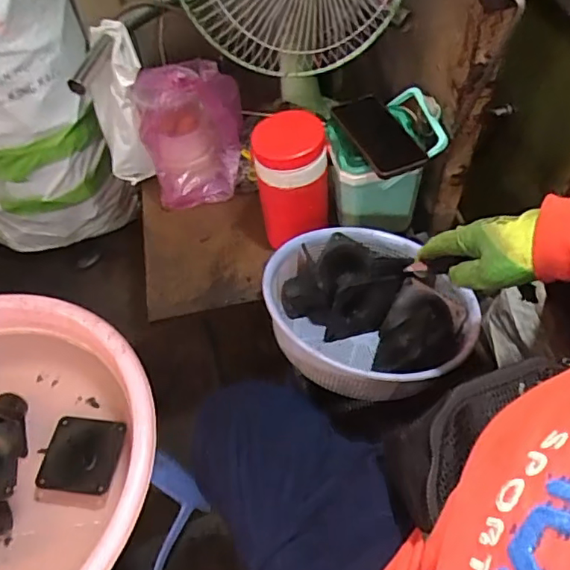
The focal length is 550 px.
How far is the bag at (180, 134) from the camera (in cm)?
93.0
